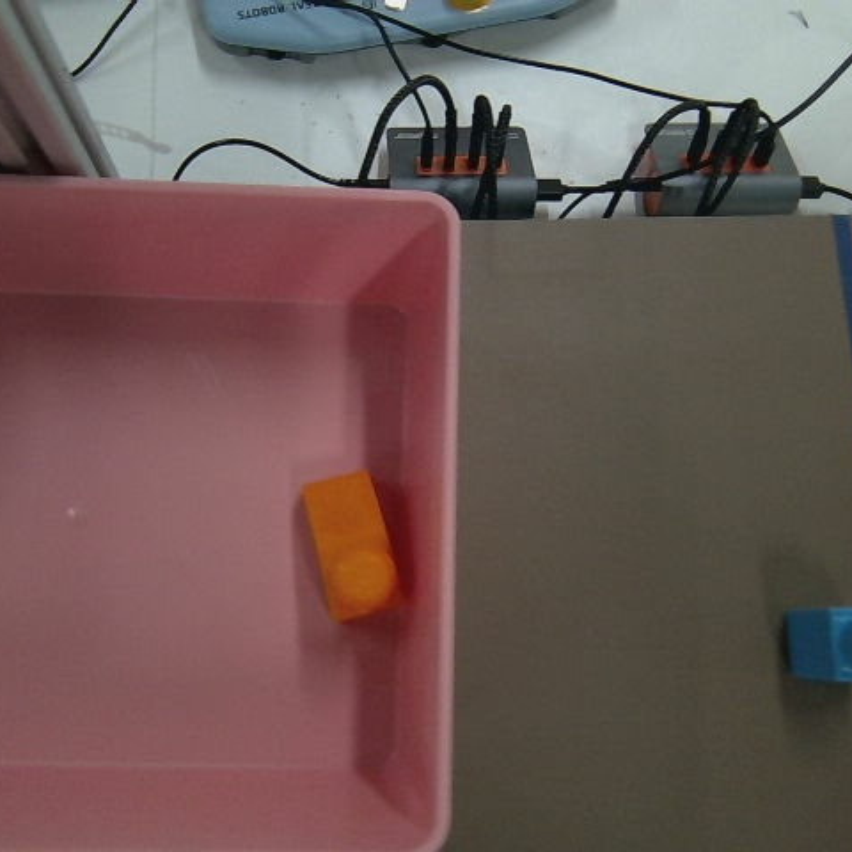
Any idea how wide the orange block seen at (343,510) is? Tell me briefly.
Somewhere near 1.2 inches.
What distance separates the orange block seen at (343,510) from the camera? Tell me briefly.
Looks like 14.3 inches.
